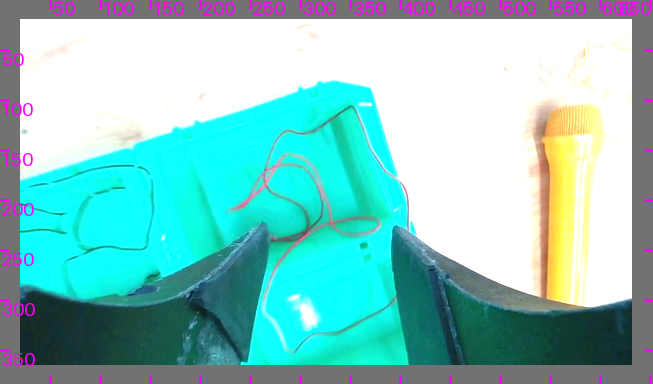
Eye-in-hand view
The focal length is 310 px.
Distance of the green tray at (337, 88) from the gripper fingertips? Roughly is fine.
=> 115 mm
